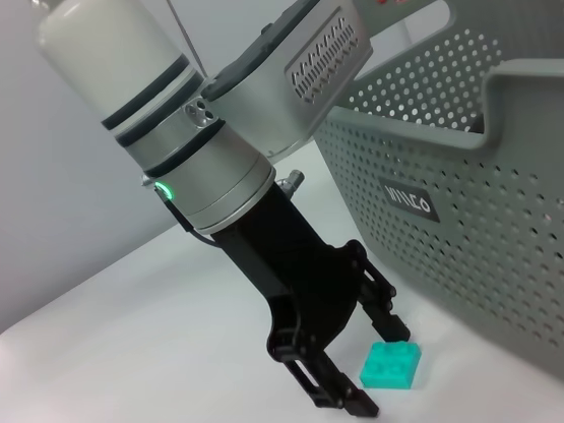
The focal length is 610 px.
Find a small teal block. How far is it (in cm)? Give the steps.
Location: (390, 366)
Endpoints: (365, 364), (417, 366)
Size in the image = √((417 - 365)² + (366 - 364)²) = 52 px
Physical size ≈ 3.2 cm
Depth = focal length × physical size / size in the image = 610 × 3.2 / 52 = 37.5 cm
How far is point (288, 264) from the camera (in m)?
0.34
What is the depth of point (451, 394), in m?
0.35
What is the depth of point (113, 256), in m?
0.78
